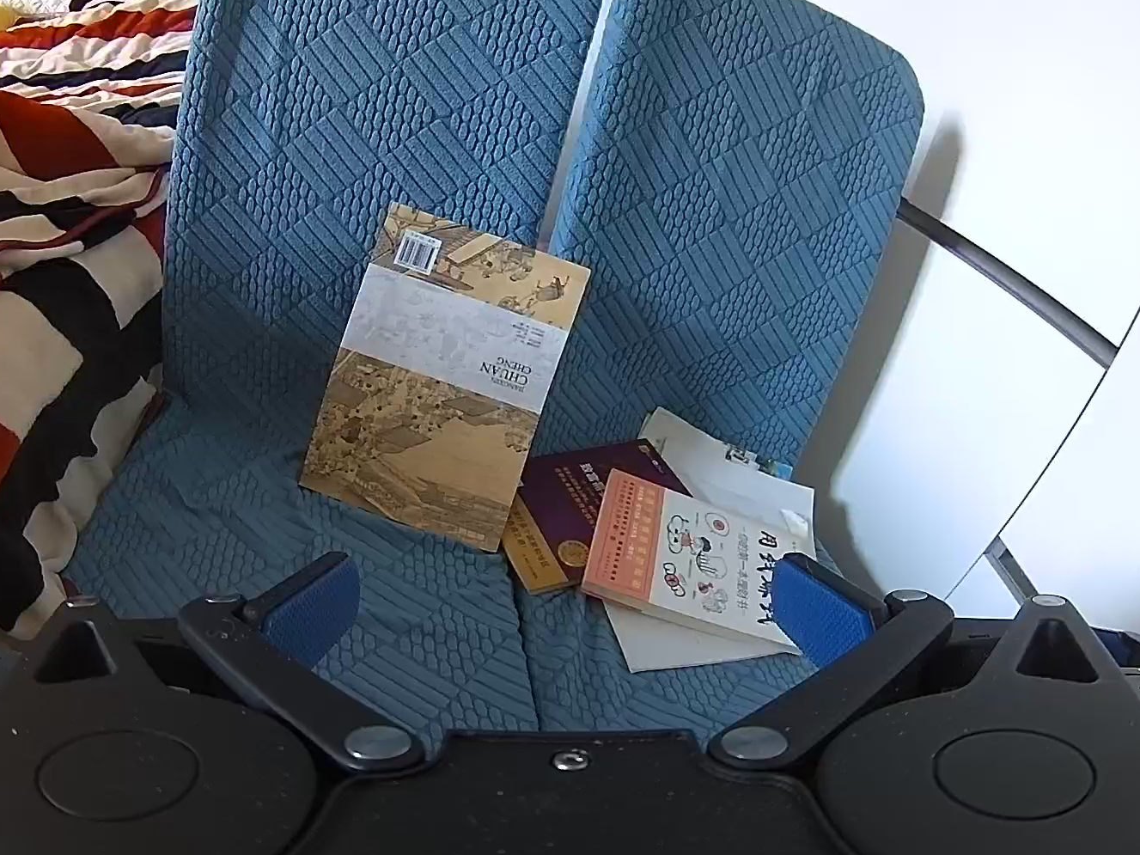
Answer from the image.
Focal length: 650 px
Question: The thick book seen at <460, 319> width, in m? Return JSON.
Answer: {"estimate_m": 0.188}

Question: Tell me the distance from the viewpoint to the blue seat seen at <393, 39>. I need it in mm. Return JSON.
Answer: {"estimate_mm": 486}

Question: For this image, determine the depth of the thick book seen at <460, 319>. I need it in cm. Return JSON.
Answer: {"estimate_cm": 56.6}

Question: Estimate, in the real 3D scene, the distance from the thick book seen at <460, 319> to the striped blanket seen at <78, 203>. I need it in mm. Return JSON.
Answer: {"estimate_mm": 402}

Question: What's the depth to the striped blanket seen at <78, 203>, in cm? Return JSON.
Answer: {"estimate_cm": 46.6}

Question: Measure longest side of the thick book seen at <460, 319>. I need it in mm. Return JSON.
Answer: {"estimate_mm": 267}

